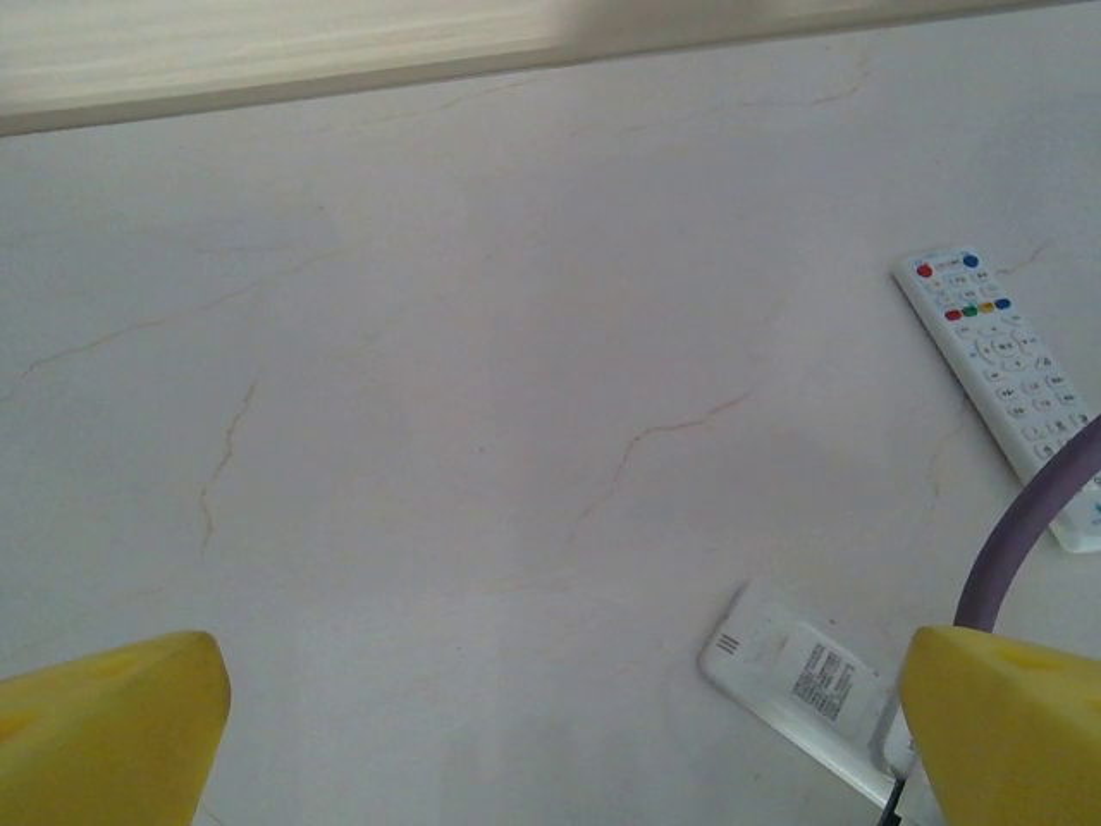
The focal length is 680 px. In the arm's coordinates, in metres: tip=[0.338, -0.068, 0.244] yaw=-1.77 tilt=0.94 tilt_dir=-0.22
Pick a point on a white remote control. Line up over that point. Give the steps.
White remote control: pixel (1029, 405)
Spot straight below the gripper: (546, 737)
Offset right in the picture: about 0.250 m
Offset up in the picture: about 0.152 m
Picture right, in the arm's axes = (cos(yaw), sin(yaw)) = (cos(-1.77), sin(-1.77)) = (-0.198, -0.980)
Picture up, in the arm's axes = (-sin(yaw), cos(yaw)) = (0.980, -0.198)
Move = offset right * picture right + offset up * picture up = 0.250 * (-0.198, -0.980) + 0.152 * (0.980, -0.198) = (0.099, -0.275) m
Target = tip + move = (0.338, -0.068) + (0.099, -0.275) = (0.437, -0.343) m
Distance to move = sqrt(0.099^2 + (-0.275)^2) = 0.292 m
Lined up already (within 0.02 m)? 0.292 >= 0.02, so no
